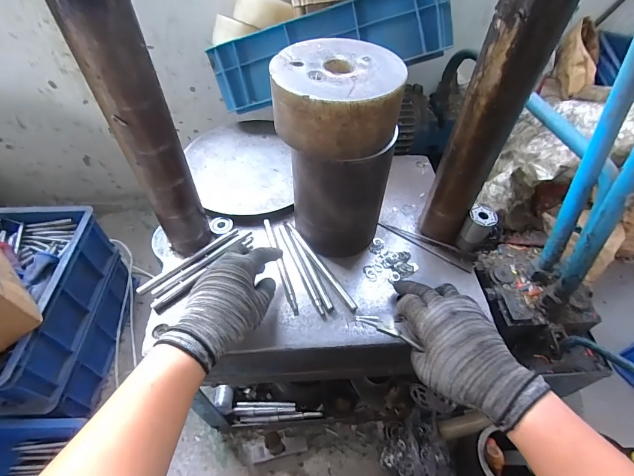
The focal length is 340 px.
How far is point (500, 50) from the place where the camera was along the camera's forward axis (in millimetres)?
333

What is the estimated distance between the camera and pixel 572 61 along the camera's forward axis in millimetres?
763

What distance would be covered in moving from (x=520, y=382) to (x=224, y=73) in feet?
2.15

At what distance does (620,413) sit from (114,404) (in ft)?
3.38

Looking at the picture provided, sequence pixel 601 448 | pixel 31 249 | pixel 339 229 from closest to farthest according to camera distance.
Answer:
pixel 601 448
pixel 339 229
pixel 31 249

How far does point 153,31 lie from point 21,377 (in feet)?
2.66

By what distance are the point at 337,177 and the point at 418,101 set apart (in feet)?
1.64

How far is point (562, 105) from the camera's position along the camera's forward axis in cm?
66.6

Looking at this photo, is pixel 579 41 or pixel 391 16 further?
pixel 579 41

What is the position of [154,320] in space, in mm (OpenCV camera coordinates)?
(-218, 110, 461)

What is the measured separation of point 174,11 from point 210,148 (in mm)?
418

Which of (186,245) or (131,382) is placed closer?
(131,382)

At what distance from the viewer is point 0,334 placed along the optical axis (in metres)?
0.57

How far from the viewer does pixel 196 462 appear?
73.0cm

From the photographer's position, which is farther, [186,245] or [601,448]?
[186,245]

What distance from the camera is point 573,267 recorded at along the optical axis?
505mm

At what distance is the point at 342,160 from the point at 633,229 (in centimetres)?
109.0

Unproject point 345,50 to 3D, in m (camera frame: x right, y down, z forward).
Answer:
(0.033, -0.218, 0.400)

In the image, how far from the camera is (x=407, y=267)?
0.51 meters

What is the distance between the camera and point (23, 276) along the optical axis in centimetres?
68.5

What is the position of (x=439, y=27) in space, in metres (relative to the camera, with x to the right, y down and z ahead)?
(0.208, -0.357, 0.586)

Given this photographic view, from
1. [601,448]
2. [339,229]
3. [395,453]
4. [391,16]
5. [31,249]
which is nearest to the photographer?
[601,448]

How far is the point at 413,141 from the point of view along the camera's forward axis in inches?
31.57
